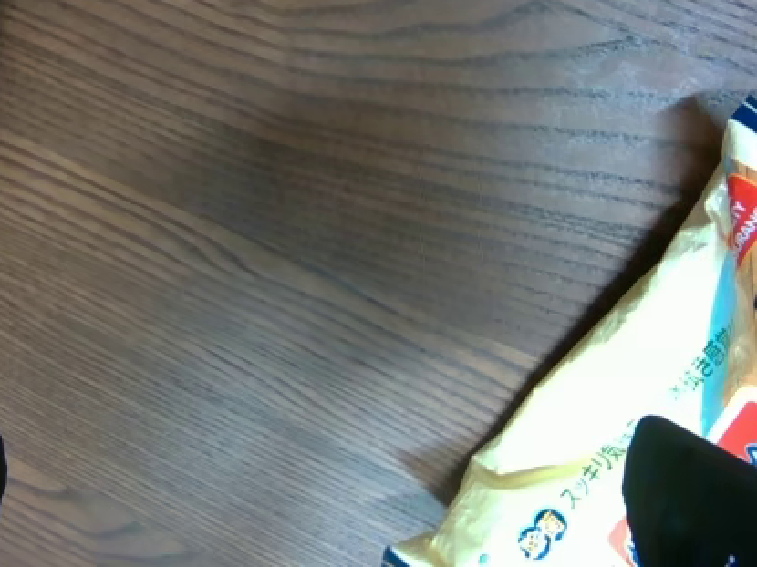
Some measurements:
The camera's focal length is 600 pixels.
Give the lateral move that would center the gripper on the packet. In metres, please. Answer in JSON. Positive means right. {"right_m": 0.144}
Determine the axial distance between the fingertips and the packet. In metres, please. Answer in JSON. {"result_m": 0.089}
